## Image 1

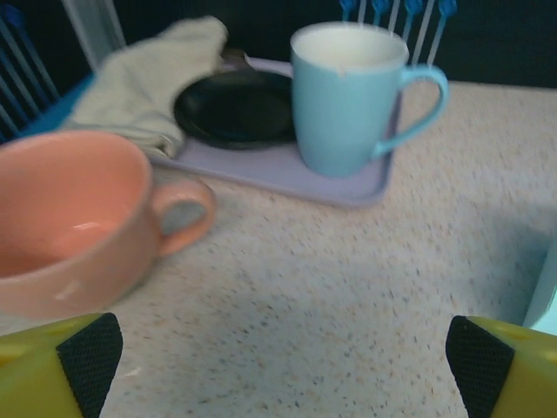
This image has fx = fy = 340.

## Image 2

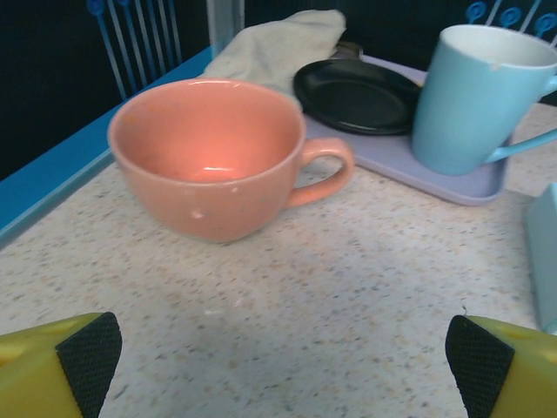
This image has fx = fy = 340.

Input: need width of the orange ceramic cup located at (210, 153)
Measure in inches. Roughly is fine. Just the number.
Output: 4
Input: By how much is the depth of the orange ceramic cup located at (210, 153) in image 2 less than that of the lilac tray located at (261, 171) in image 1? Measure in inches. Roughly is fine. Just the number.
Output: 2
